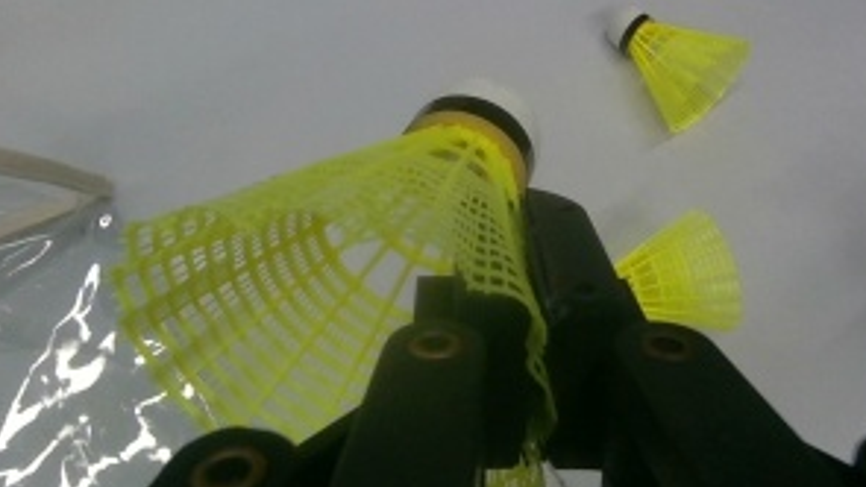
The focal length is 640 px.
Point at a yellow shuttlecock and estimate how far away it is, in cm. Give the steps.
Position in the image: (688, 60)
Edge pixels: (658, 111), (681, 29)
Size in pixels = sqrt((681 - 658)^2 + (111 - 29)^2) = 85 px
Real size: about 4.9 cm
Distance = focal length * real size / size in pixels = 640 * 4.9 / 85 = 36.9 cm
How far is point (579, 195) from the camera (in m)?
0.364
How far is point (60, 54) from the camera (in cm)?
32.5
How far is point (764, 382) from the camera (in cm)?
34.6
